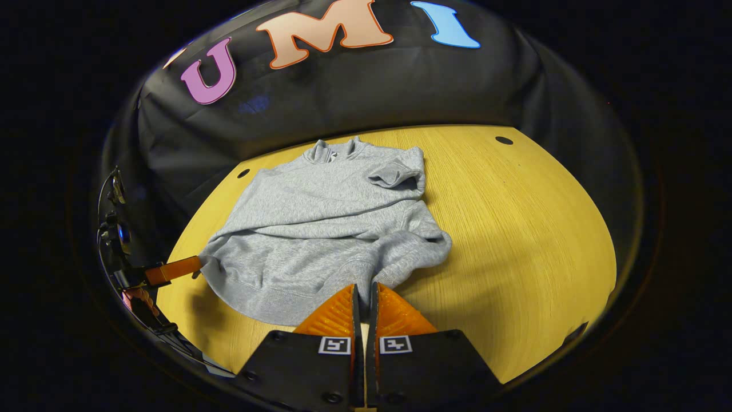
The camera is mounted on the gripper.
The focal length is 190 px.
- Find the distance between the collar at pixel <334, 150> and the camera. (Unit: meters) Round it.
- approx. 0.46 meters
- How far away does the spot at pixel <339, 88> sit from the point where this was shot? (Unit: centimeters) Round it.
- approx. 41 centimeters
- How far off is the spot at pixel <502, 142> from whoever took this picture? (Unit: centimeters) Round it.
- approx. 37 centimeters
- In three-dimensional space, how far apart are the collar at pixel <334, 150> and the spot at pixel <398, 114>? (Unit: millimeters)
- approx. 228 millimeters
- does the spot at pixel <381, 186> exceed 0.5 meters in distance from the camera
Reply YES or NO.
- NO
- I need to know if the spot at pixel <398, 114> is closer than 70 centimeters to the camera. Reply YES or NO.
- YES
